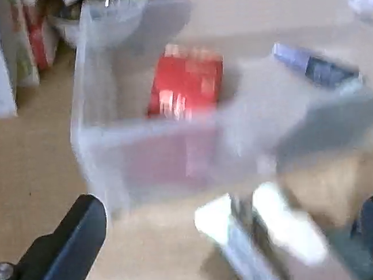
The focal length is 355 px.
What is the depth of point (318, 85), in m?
0.332
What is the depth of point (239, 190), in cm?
23.6
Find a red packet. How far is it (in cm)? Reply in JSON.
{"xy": [185, 83], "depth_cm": 28.5}
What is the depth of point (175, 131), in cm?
17.8
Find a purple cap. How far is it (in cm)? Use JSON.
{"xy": [295, 57], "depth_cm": 34.2}
